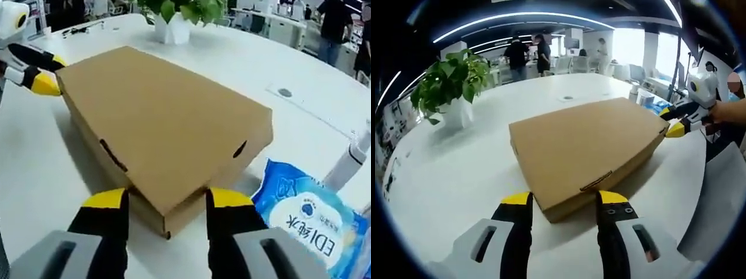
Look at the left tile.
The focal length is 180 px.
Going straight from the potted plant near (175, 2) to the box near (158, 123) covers 20.7 inches.
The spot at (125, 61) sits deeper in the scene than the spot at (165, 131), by 3.4 inches.
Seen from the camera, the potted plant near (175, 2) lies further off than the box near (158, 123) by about 12.3 inches.
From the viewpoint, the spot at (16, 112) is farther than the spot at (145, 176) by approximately 6.8 inches.
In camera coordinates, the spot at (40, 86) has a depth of 7.3 inches.
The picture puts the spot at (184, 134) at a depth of 5.5 inches.
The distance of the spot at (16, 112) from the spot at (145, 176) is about 16.3 inches.
